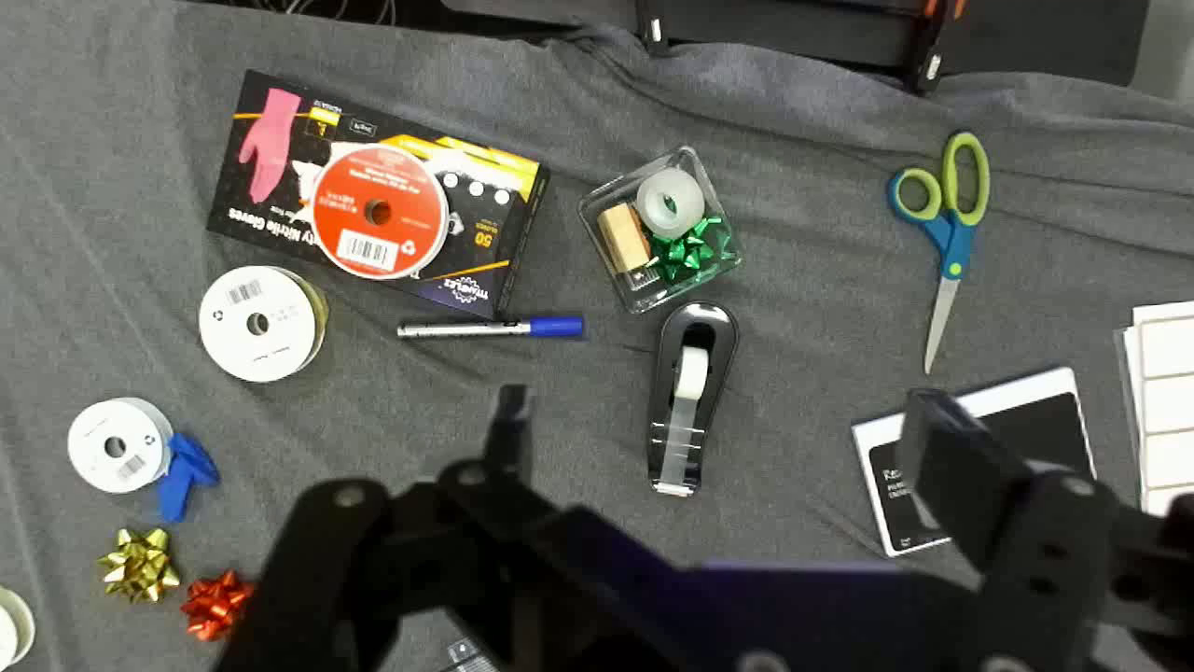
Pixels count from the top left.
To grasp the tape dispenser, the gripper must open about 5.5 centimetres.
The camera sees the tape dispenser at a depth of 57.7 centimetres.
